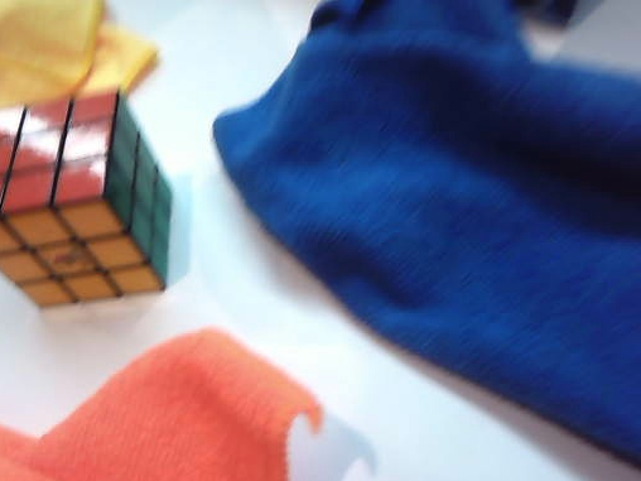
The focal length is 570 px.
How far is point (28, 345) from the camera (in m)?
0.232
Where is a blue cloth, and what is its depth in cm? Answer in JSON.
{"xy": [452, 177], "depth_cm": 20.4}
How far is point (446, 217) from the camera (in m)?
0.197
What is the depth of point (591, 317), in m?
0.168
